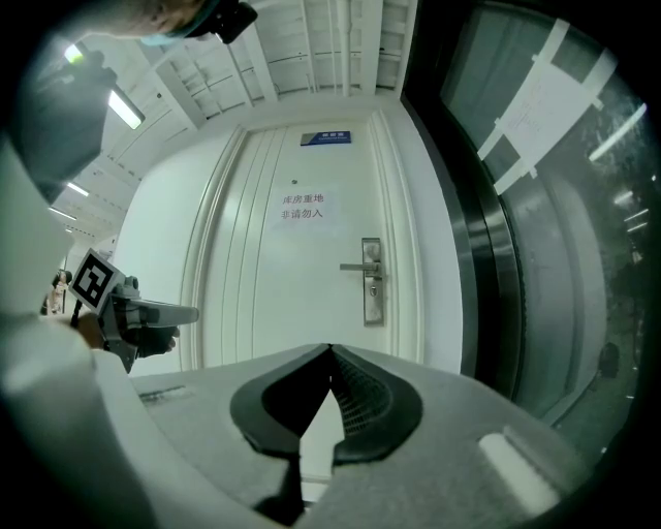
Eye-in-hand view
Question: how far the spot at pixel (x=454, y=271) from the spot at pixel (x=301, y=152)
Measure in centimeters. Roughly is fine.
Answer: 93 centimeters

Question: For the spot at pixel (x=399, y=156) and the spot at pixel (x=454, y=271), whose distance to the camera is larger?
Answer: the spot at pixel (x=399, y=156)

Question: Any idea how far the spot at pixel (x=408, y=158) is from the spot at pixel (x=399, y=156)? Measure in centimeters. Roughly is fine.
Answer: 6 centimeters

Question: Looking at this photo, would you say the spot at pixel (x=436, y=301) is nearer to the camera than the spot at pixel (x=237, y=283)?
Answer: yes

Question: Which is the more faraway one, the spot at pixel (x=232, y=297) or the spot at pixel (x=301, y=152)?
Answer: the spot at pixel (x=301, y=152)

